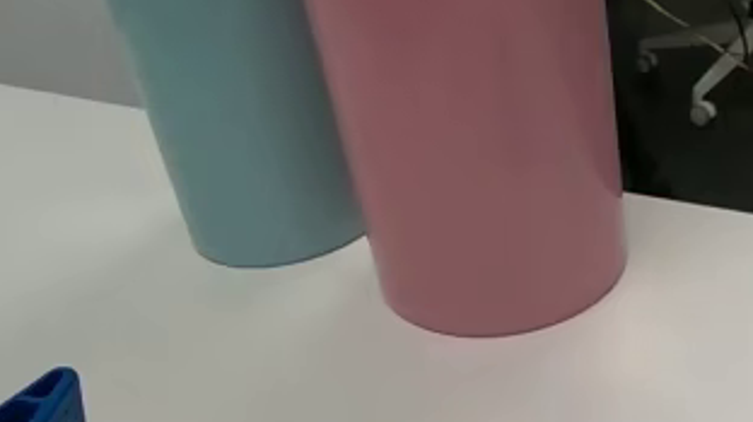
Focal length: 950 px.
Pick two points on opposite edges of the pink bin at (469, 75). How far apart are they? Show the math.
Real span ≈ 14.0 cm
Opposite edges: (336, 111), (608, 89)
Span in pixels = sqrt((608 - 336)^2 + (111 - 89)^2) = 273 px
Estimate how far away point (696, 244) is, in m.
0.552
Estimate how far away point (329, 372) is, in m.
0.506
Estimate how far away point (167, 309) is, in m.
0.589
